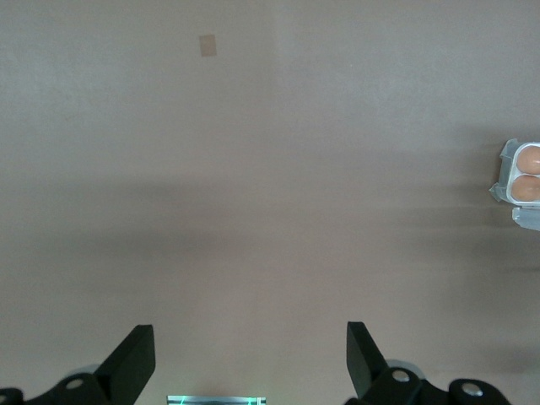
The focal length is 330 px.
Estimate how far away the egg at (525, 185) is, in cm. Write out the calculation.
Real size ~ 3.9 cm
Edges: (525, 175), (525, 201)
Apparent size = 201 - 175 = 26 px
Depth = focal length * real size / apparent size = 330 * 3.9 / 26 = 49.5 cm
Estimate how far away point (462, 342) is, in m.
0.615
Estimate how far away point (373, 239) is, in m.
0.564
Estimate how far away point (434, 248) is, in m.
0.570
